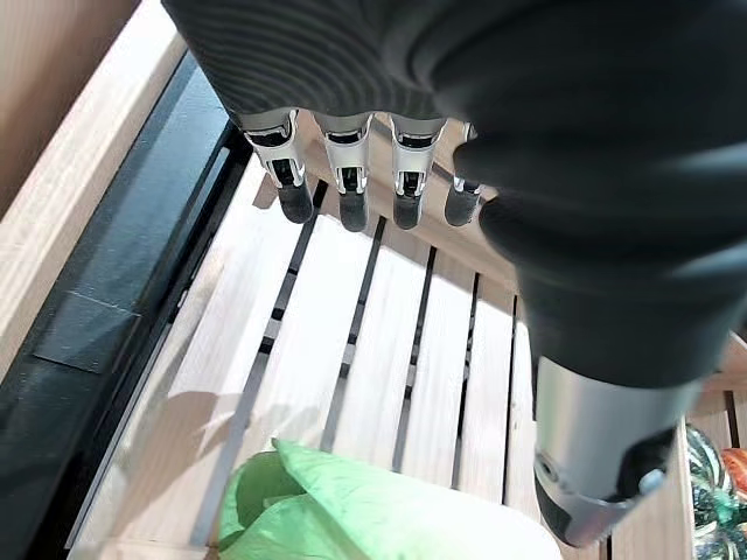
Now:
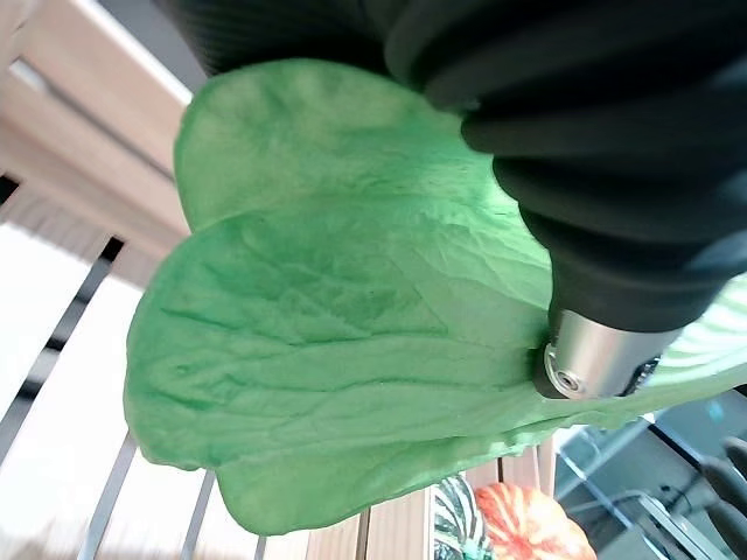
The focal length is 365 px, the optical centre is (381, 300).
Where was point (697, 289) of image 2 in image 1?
on the gripper
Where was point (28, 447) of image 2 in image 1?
[366, 365]
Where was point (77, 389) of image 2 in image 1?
[385, 328]
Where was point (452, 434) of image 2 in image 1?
out of view
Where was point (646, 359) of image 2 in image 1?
on the gripper
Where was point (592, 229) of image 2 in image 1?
on the gripper
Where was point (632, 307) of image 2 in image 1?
on the gripper
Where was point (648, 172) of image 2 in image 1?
on the gripper
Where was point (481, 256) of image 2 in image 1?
out of view
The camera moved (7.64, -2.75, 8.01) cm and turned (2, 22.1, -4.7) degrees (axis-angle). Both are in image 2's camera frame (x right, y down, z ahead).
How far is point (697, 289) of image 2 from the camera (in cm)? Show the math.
Same point in image 1: it moves with the camera, so can't triangulate
Estimated depth ≈ 6.1 cm
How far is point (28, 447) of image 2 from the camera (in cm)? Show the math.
Same point in image 1: (366, 365)
Lens distortion: small
Corrected for the turn = (366, 365) rotated by (-2, -22.1, 4.7) degrees = (208, 378)
Parallax in x = 208 - 28 = 180 px
Pixels from centre = 208 - 381 = -173 px
Depth = (focal length × move right - pixels from centre × move ahead) / parallax = (365 × 7.64 - (-173) × 8.01) / 180 = (2788.6 - (-1385.73)) / 180 = 4174.33 / 180 = 23.2 cm
